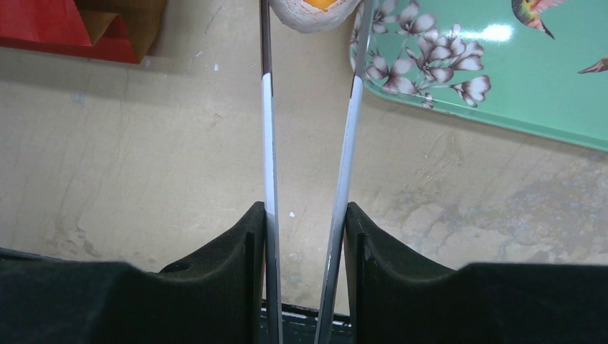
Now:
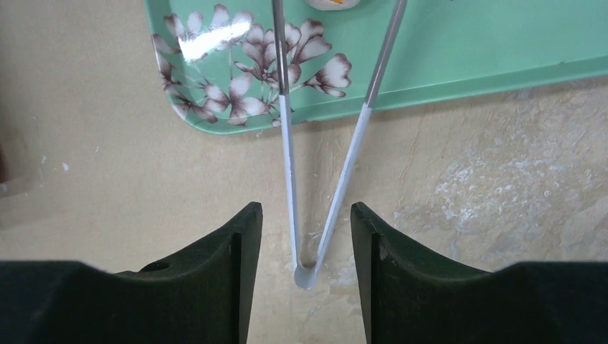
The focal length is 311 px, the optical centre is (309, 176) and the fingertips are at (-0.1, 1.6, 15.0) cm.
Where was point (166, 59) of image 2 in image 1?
[361, 22]
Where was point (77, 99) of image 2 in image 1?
[257, 19]
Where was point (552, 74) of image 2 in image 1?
out of view
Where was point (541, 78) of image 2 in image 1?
out of view
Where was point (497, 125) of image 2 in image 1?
[569, 171]
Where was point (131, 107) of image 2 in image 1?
[302, 44]
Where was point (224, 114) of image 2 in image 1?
[380, 82]
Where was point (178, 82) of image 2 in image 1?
[359, 43]
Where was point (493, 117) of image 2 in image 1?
[569, 165]
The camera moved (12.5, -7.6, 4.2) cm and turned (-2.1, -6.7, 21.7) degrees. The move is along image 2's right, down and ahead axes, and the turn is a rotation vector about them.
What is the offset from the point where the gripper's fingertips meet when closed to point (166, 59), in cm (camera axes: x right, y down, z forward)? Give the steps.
Same point in image 1: (361, 22)
Lens distortion: small
Corrected for the turn = (361, 22) rotated by (2.1, 6.7, -21.7) degrees = (334, -10)
Disparity in x = 334 - 166 = 168 px
Pixels from centre = 334 - 309 = 25 px
Depth = (focal length · move right - pixels from centre · move ahead) / disparity = (311 · 12.5 - 25 · 4.2) / 168 = (3887.5 - 105) / 168 = 3782.5 / 168 = 22.5 cm
Right of the camera ≈ -10.5 cm
Down from the camera ≈ -8.5 cm
Offset = (right, down, depth) - fingertips = (-10.5, -8.5, 22.5) - (-0.1, 1.6, 15.0) = (-10.4, -10.1, 7.5) cm
Is that point where the fingertips would close? no
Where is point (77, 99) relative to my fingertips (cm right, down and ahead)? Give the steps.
Same point in image 1: (257, 19)
Lens distortion: small
Corrected for the turn = (257, 19) rotated by (2.1, 6.7, -21.7) degrees = (236, 32)
Disparity in x = 236 - 77 = 159 px
Pixels from centre = 236 - 309 = -73 px
Depth = (focal length · move right - pixels from centre · move ahead) / disparity = (311 · 12.5 - (-73) · 4.2) / 159 = (3887.5 - (-306.6)) / 159 = 4194.1 / 159 = 26.4 cm
Right of the camera ≈ -20.0 cm
Down from the camera ≈ -6.6 cm
Offset = (right, down, depth) - fingertips = (-20.0, -6.6, 26.4) - (-0.1, 1.6, 15.0) = (-19.9, -8.2, 11.4) cm
Is that point where the fingertips would close? no
